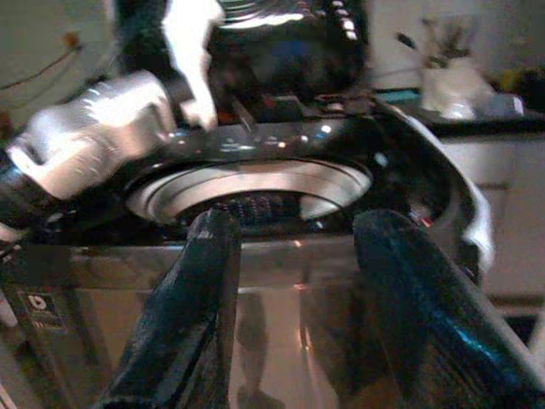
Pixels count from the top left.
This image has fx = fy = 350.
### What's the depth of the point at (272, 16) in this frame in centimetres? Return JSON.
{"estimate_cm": 56.4}

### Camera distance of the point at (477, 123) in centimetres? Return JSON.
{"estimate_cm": 79.0}

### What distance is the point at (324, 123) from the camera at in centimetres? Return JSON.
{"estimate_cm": 63.5}

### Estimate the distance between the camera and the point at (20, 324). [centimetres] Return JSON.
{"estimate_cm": 44.1}

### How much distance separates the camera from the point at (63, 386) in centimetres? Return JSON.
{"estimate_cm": 48.9}

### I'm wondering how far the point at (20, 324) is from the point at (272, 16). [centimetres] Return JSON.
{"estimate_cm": 57.3}

